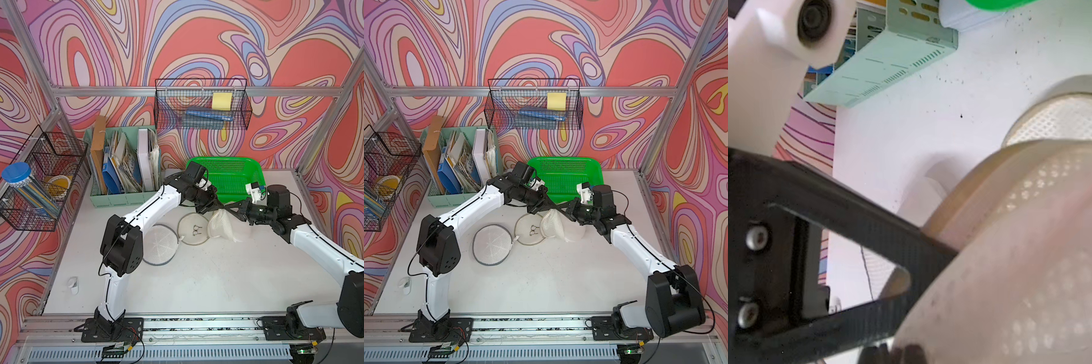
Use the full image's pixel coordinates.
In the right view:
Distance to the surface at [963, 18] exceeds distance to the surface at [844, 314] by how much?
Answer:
257 millimeters farther.
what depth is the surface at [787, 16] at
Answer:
It's 135 millimeters away.
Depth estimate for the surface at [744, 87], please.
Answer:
It's about 137 millimeters away.
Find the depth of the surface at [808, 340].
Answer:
About 119 millimeters.
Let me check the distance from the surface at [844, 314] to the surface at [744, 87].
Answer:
approx 82 millimeters
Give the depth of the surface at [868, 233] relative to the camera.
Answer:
Its depth is about 121 millimeters.
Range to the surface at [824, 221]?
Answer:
I'd estimate 121 millimeters.
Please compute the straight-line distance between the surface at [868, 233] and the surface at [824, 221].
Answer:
I'd say 14 millimeters.
